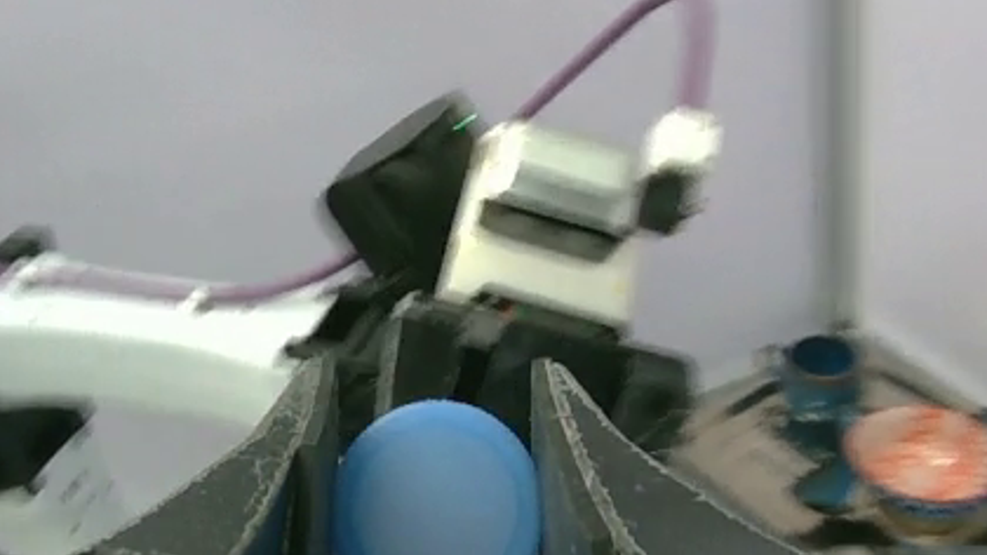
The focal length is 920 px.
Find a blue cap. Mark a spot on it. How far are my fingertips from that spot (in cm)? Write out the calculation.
Where the fingertips would meet: at (444, 384), depth ~ 14.9 cm
Blue cap: at (438, 483), depth ~ 10.4 cm
Forward = object depth - fingertip depth = 10.4 - 14.9 = -4.5 cm
Right of the fingertips ~ 0.0 cm
Down from the fingertips ~ 0.5 cm
Total distance = sqrt(forward**2 + right**2 + down**2) = sqrt((-4.5)**2 + 0.0**2 + 0.5**2) = 4.5 cm
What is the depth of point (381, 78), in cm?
81.6
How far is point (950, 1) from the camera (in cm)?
81.2
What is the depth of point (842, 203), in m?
1.016
